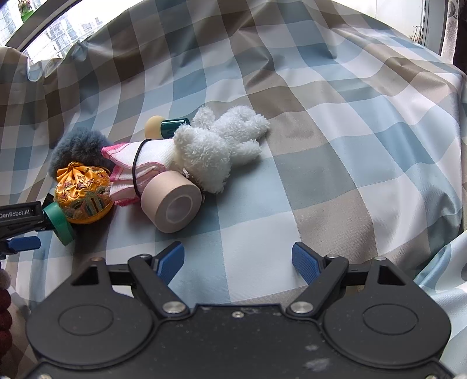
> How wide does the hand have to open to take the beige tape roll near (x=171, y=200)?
4.4 centimeters.
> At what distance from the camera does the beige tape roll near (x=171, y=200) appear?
16.5 centimeters.
